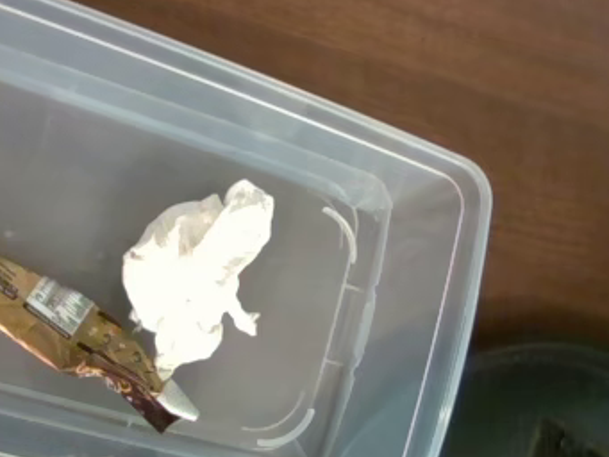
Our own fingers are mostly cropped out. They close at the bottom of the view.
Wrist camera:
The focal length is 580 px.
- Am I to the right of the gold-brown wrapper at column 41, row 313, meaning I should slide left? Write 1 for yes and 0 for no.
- 1
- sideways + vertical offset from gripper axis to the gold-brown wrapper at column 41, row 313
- 4in left, 4in down
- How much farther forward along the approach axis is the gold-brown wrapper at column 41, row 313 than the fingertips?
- about 7in
